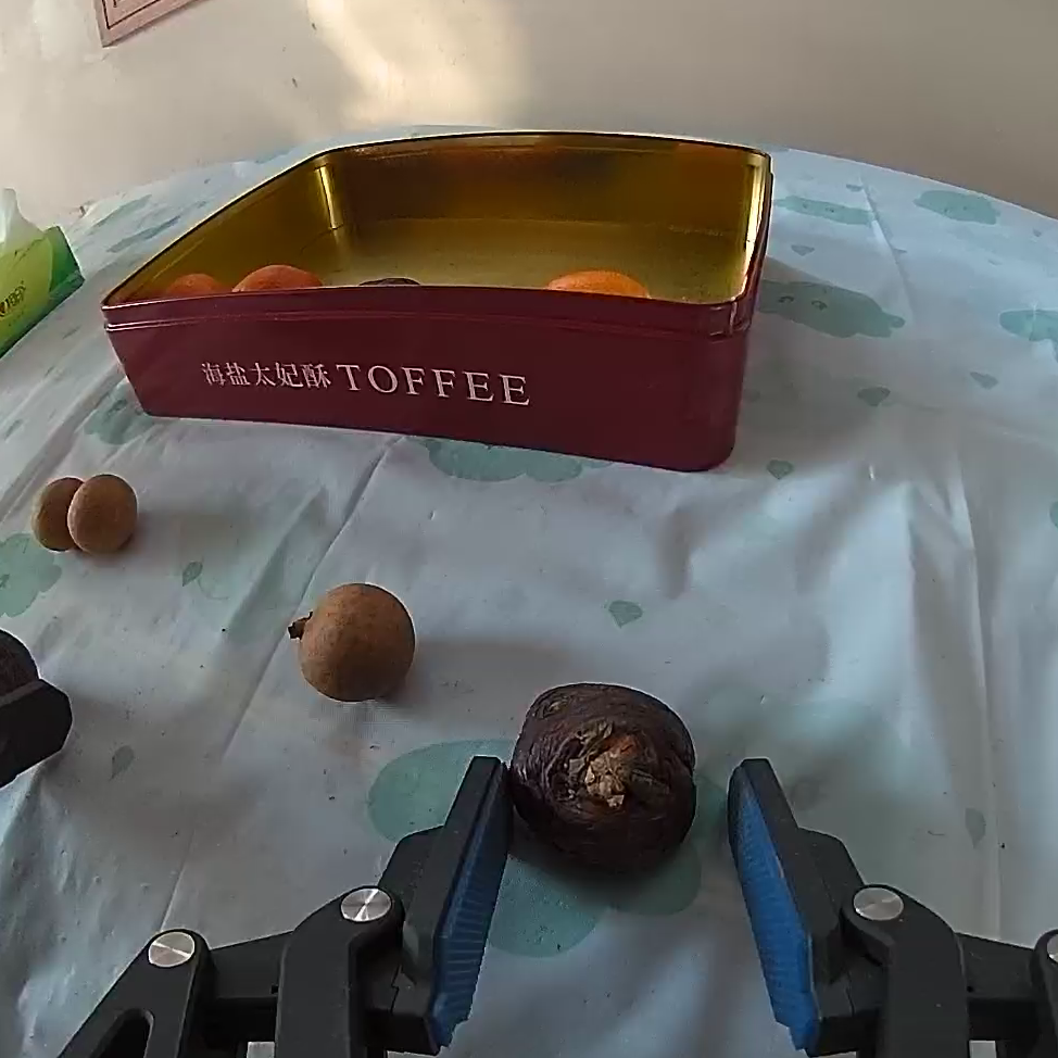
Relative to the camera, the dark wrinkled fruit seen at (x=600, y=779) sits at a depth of 109 millimeters.
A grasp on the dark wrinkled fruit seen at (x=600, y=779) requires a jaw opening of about 32 millimeters.
